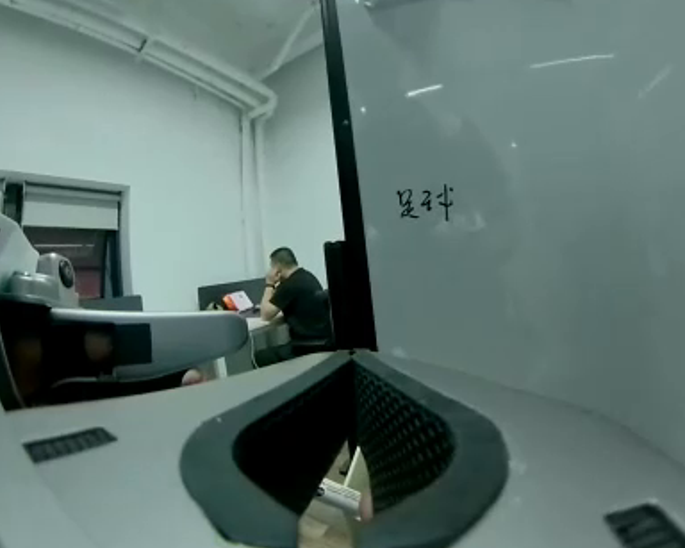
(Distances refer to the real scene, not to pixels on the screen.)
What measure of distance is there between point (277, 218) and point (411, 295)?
8.235ft

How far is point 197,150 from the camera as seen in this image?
2104mm

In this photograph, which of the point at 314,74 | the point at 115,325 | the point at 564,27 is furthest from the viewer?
the point at 314,74

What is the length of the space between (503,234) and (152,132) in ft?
8.338

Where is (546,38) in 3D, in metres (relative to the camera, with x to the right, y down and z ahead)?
(0.178, -0.196, 0.141)

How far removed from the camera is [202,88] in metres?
2.073

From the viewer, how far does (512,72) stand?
0.163 m

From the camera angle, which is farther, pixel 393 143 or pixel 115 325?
pixel 393 143

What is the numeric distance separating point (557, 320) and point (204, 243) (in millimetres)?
2437

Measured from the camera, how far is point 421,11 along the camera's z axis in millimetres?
183

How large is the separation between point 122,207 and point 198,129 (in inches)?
39.22

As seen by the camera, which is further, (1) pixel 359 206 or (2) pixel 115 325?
(1) pixel 359 206

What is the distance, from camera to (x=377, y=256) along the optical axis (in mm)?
242

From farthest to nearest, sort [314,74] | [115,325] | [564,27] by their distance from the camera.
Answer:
[314,74] → [564,27] → [115,325]

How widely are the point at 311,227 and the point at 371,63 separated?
2227 millimetres

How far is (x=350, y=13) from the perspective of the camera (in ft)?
0.707

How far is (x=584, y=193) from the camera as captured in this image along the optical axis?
0.519ft

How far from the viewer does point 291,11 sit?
185.9 centimetres

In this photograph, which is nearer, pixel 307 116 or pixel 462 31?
pixel 462 31

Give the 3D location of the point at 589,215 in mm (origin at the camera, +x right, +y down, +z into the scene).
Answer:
(190, -38, 159)

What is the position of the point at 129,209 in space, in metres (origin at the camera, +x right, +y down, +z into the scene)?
(-1.572, -0.413, 1.662)

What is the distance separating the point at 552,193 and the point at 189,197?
2.473 m

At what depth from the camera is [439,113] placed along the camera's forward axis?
0.648 ft
